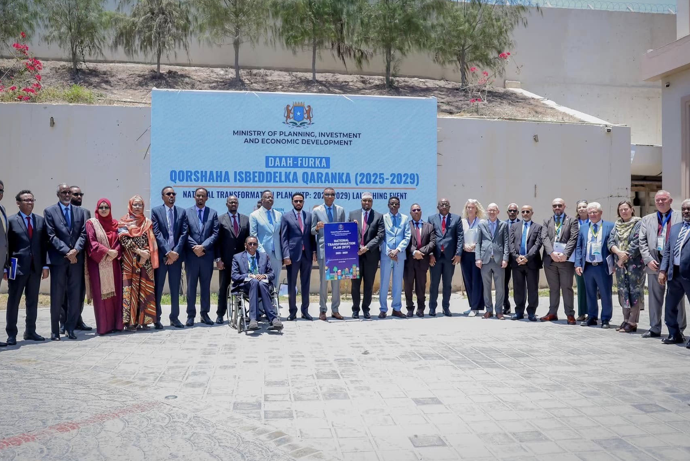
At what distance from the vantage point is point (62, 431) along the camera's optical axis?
3.85 m

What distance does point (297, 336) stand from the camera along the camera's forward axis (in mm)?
7348

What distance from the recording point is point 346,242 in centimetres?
885

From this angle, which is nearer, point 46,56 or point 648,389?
point 648,389

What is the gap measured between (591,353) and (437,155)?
21.4ft

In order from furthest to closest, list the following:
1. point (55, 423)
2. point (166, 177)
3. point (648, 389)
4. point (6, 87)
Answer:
1. point (6, 87)
2. point (166, 177)
3. point (648, 389)
4. point (55, 423)

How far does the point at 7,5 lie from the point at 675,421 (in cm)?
1752

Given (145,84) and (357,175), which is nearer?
(357,175)

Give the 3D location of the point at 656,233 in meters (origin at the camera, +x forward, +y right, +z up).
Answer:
(7.26, 3.82, -0.04)

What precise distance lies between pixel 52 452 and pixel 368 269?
237 inches

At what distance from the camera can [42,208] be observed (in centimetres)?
1105

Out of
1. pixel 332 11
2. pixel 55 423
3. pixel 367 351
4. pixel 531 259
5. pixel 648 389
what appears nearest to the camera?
pixel 55 423

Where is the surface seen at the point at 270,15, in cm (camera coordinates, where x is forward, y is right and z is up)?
(1607, -202, 584)

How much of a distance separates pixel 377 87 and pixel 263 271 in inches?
394

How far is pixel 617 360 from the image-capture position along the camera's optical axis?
5967 mm

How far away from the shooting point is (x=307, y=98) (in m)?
11.0

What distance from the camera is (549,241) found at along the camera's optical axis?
28.3 ft

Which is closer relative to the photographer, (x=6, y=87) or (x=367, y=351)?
(x=367, y=351)

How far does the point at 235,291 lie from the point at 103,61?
1232 cm

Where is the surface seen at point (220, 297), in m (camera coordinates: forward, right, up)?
(8.59, -1.80, -0.97)

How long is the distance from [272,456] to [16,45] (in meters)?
13.6

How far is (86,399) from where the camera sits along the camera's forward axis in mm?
4559

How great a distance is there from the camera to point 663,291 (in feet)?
23.8
